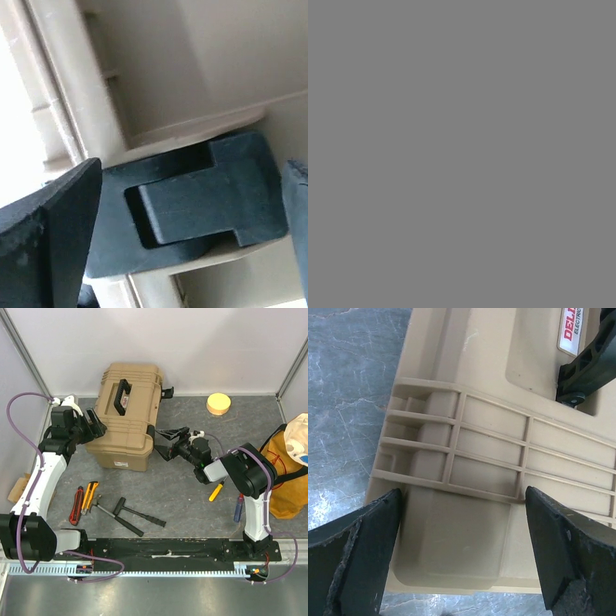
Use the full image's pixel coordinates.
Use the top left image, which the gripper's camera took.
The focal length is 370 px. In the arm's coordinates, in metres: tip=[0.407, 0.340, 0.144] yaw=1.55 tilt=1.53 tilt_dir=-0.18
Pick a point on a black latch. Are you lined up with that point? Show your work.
Black latch: at (196, 202)
Where the gripper would land if lowered vertically: (218, 161)
Gap right in the picture: about 0.015 m (measured parallel to the ground, though from here the point appears left of the landing spot)
Gap up in the picture: about 0.006 m (measured parallel to the ground, though from here the point appears below the landing spot)
Picture right, in the arm's axes = (cos(yaw), sin(yaw)) = (cos(1.55), sin(1.55)) = (0.021, 1.000)
Picture up, in the arm's axes = (-sin(yaw), cos(yaw)) = (-1.000, 0.021)
Move = gap right * picture right + gap up * picture up = 0.015 * (0.021, 1.000) + 0.006 * (-1.000, 0.021) = (-0.006, 0.015) m
Target = tip + move = (0.407, 0.340) + (-0.006, 0.015) = (0.401, 0.355) m
Length of the move = sqrt((-0.006)^2 + 0.015^2) = 0.016 m
Lined up (within 0.02 m)? 0.016 < 0.02, so yes
